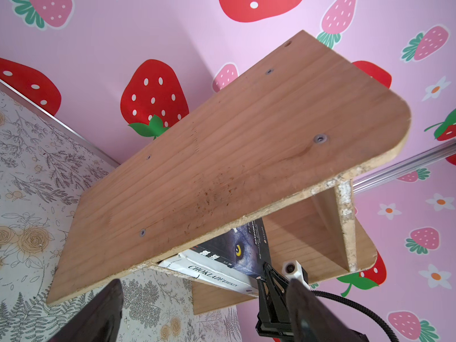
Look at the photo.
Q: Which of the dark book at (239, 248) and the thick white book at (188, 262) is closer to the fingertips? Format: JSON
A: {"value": "thick white book"}
